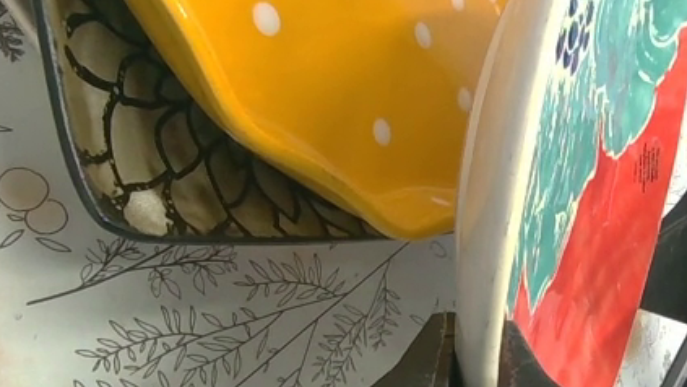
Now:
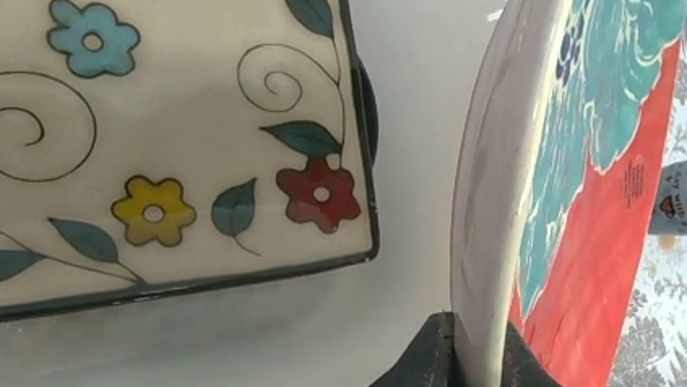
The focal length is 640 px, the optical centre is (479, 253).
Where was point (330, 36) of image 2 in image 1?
out of view
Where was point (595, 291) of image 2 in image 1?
moved
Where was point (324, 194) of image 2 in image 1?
out of view
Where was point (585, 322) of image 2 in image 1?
moved
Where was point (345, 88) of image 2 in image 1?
out of view
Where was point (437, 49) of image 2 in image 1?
out of view
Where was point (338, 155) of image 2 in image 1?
out of view
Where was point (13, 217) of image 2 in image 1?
out of view
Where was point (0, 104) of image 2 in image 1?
out of view
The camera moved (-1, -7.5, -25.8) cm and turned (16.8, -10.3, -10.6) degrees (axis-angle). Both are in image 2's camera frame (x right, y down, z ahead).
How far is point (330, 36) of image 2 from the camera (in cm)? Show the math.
In image 1: out of view, so can't triangulate
Estimated depth ≈ 33.9 cm
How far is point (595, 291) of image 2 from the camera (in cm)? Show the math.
In image 1: it moved, so can't triangulate
Estimated depth ≈ 24.5 cm
